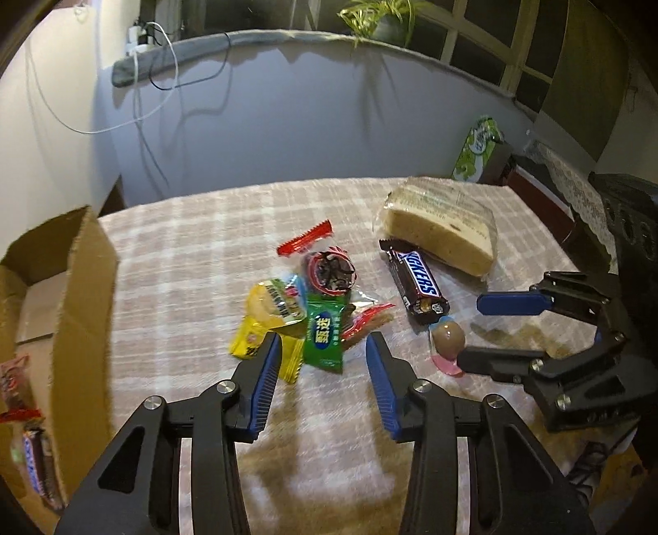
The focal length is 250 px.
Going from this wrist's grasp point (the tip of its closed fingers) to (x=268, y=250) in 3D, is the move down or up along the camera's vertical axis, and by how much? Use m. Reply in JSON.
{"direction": "up", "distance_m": 0.054}

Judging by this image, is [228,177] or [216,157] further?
[228,177]

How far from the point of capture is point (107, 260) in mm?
158

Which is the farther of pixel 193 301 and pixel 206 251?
pixel 206 251

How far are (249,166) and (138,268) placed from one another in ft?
1.805

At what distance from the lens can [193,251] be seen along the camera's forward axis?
0.657 ft

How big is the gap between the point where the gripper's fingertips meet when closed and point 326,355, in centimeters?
2.4

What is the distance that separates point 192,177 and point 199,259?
552 mm

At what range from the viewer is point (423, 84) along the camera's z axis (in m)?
0.554

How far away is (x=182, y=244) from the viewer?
7.98 inches

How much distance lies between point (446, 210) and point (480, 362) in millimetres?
144

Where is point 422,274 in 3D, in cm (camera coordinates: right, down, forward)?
(7.8, 0.0, 19.1)

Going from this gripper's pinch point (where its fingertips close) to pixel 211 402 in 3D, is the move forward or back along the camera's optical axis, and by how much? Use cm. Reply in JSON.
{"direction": "back", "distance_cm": 6.3}

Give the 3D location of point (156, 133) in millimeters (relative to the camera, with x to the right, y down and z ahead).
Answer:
(-428, -358, 465)

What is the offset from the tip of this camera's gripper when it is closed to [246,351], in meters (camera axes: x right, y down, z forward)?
(-0.049, 0.014, 0.018)

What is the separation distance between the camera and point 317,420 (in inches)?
5.25

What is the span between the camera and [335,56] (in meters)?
0.454

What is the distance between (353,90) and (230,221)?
56.2 centimetres

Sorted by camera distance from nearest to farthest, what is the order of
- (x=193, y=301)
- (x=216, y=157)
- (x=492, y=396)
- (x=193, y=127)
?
(x=492, y=396), (x=193, y=301), (x=193, y=127), (x=216, y=157)

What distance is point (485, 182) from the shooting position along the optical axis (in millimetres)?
774

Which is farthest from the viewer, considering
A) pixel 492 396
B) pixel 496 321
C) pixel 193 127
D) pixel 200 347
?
pixel 193 127

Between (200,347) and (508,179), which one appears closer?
(200,347)

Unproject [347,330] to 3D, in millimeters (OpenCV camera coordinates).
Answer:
(15, 37, 163)

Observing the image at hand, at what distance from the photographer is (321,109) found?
570 millimetres

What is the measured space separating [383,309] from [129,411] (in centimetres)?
19.1

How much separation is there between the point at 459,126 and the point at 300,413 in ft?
3.138

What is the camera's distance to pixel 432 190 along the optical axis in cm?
22.6
